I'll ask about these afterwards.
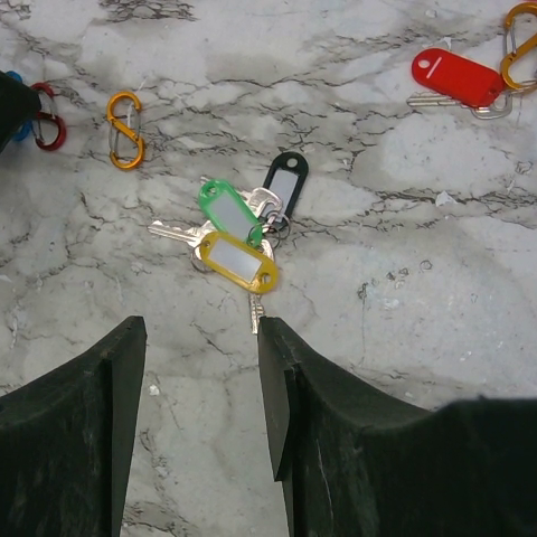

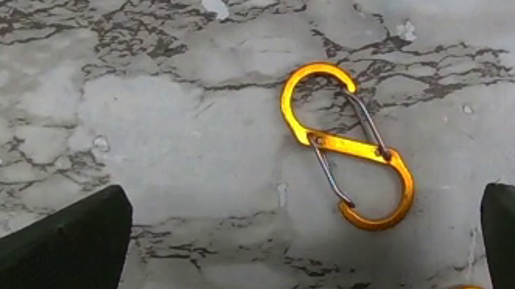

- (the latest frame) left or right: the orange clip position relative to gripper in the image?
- right
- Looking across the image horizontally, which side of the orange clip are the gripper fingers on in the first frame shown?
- right
